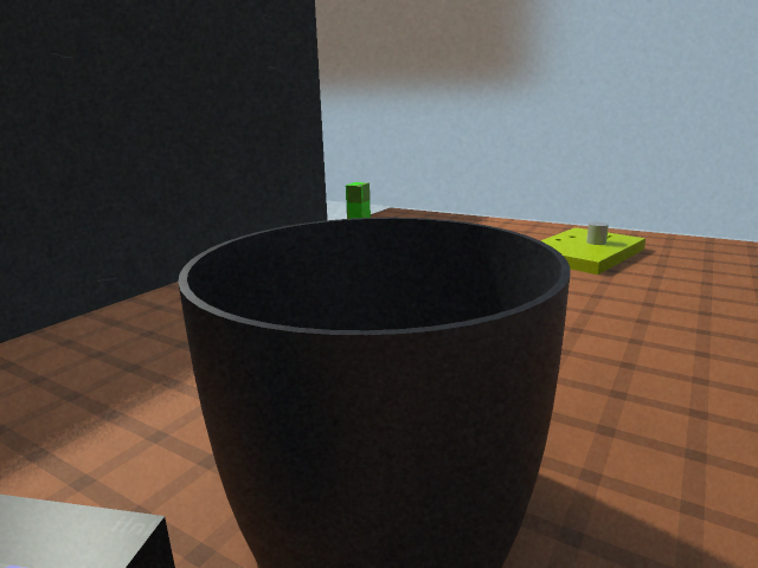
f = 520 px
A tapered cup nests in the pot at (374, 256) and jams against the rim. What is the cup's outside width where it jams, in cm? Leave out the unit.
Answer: 16.1
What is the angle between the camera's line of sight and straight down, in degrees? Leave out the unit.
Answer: 71
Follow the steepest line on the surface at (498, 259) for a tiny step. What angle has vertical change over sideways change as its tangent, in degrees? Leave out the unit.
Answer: 90
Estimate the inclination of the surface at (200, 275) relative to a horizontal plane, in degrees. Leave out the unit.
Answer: 90
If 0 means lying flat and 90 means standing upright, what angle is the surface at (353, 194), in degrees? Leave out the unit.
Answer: 90
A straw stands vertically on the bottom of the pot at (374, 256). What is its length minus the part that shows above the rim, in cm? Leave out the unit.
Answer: 13.7
